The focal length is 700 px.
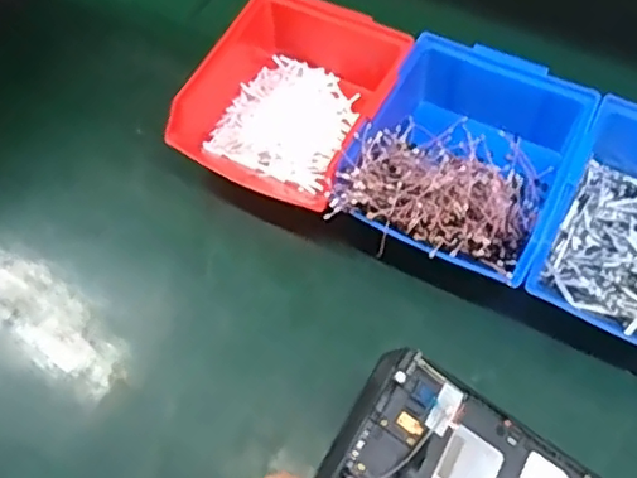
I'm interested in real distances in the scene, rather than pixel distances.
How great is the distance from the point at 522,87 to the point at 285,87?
166 mm

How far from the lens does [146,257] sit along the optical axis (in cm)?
46.1

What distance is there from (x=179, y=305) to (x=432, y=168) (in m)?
0.180

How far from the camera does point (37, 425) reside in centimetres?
41.2

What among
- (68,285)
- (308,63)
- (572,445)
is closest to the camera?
(572,445)

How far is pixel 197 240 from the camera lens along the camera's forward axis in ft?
1.528

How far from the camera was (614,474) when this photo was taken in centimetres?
38.7

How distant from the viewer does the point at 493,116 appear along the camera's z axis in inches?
18.89

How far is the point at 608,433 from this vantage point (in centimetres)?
40.2

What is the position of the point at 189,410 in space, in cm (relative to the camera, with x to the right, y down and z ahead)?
(-7.4, 9.6, 41.4)

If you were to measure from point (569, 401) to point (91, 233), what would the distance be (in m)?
0.314

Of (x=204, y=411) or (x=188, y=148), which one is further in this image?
(x=188, y=148)

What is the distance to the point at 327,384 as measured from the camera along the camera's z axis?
41.8cm

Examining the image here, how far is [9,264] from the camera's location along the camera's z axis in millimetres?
453

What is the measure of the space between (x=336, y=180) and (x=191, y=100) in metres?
0.114

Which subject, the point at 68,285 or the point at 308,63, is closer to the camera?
the point at 68,285

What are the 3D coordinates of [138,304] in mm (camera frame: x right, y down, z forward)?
(-113, 40, 447)

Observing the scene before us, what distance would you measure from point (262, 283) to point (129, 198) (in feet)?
0.369

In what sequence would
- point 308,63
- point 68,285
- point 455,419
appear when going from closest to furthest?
point 455,419 → point 68,285 → point 308,63

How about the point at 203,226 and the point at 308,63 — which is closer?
the point at 203,226

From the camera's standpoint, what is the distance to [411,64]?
0.447m

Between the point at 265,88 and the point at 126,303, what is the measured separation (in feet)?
0.598

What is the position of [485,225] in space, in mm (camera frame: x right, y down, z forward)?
(100, -9, 423)
